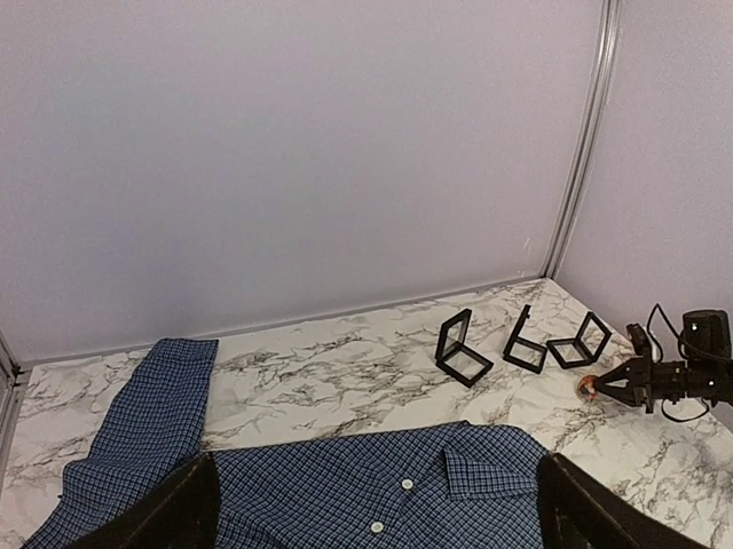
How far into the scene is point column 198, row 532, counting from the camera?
7.9 cm
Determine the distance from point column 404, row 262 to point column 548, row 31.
54.4 cm
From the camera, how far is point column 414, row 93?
56.2 cm
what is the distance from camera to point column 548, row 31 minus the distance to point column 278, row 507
22.7 cm
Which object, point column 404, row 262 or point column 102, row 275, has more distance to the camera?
Point column 404, row 262
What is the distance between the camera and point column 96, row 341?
53.6 cm
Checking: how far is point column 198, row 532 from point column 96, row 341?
62.6 cm
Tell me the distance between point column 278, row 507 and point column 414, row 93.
60.2 cm
